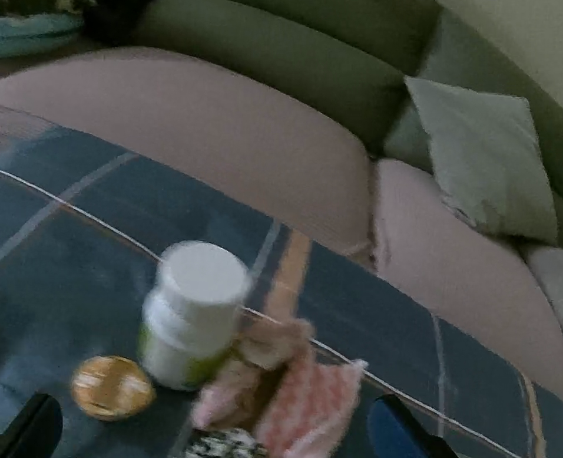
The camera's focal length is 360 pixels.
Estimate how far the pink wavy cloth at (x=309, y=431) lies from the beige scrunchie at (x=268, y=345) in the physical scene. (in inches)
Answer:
2.7 inches
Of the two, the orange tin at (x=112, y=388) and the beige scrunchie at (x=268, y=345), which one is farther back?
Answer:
The beige scrunchie
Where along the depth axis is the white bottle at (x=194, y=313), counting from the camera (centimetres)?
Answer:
18.5 centimetres
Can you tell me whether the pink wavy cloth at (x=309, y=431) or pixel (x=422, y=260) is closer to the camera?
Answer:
The pink wavy cloth at (x=309, y=431)
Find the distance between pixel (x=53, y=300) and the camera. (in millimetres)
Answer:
229 millimetres
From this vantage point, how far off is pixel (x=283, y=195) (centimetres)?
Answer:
49.6 centimetres
